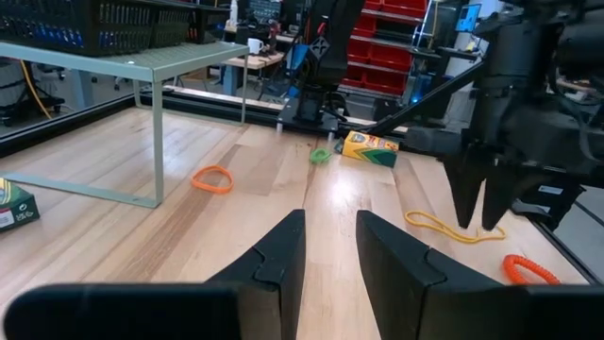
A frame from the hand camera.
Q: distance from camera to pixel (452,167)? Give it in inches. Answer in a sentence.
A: From the viewpoint of this photo, pixel (452,167) is 12.5 in away.
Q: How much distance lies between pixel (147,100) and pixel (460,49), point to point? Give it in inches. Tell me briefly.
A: Straight-line distance, pixel (147,100) to pixel (460,49): 147.4 in.
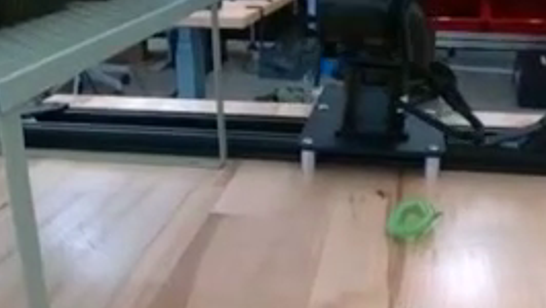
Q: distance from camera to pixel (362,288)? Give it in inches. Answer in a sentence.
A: From the viewpoint of this photo, pixel (362,288) is 15.7 in away.
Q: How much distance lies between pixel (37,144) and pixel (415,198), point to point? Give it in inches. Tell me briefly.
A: Straight-line distance, pixel (37,144) to pixel (415,198): 14.4 in.
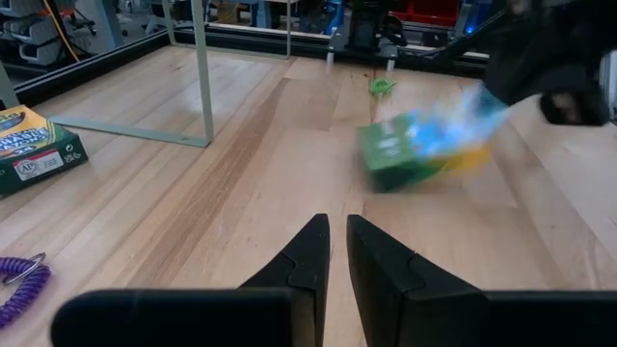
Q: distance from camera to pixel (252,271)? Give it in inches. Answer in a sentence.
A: From the viewpoint of this photo, pixel (252,271) is 7.9 in away.
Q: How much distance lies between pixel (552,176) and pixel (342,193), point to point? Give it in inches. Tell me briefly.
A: Straight-line distance, pixel (552,176) to pixel (342,193): 8.7 in.
